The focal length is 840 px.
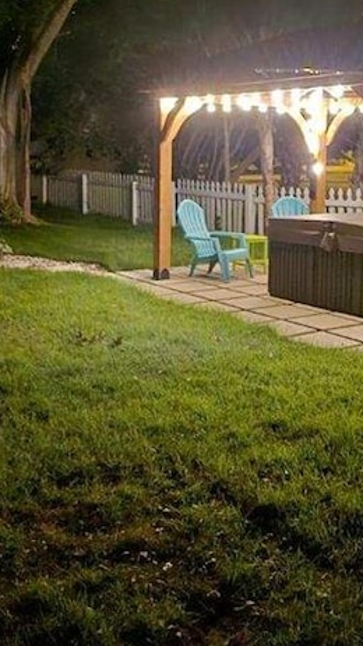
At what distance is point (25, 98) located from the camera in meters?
19.5

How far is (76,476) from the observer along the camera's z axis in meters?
4.83

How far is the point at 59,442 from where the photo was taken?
17.3 feet

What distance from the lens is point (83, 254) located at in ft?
45.2

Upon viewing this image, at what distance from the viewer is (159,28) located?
2084 centimetres

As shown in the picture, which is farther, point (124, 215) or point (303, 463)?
point (124, 215)

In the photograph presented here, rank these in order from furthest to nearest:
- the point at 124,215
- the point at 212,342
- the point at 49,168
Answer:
the point at 49,168 → the point at 124,215 → the point at 212,342

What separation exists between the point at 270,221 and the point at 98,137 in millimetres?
15682

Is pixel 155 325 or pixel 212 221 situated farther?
pixel 212 221

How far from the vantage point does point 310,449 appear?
5.03m

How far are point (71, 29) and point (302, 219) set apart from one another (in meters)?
14.9

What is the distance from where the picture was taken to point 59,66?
23.0 meters

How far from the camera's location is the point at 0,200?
1858 centimetres

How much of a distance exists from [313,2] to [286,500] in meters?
15.7

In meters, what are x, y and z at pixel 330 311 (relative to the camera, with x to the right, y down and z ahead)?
(1.62, -0.13, 9.15)

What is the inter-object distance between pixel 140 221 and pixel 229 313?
10136 mm

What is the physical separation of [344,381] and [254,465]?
1781 mm

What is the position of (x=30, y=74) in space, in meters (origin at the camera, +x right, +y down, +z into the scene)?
(-3.47, -5.68, 18.96)

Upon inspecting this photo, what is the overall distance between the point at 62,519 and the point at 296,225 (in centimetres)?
593

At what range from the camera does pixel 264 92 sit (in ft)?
32.5

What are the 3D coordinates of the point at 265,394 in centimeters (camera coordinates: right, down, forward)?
(61, 50, 613)

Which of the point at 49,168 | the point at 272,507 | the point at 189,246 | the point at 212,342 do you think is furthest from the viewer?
the point at 49,168
